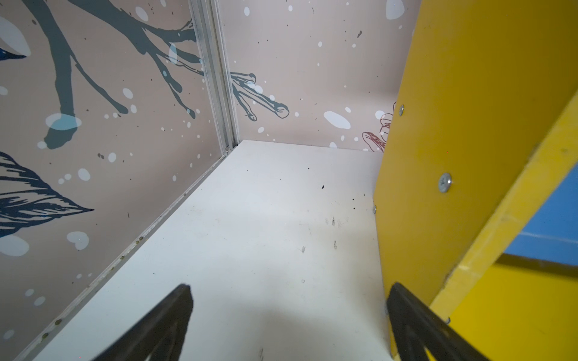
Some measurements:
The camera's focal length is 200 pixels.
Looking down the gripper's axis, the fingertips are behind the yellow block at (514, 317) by 4.2 centimetres.
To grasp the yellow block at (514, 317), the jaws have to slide right.
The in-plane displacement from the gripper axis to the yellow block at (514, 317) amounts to 19.5 centimetres right and 9.2 centimetres down.
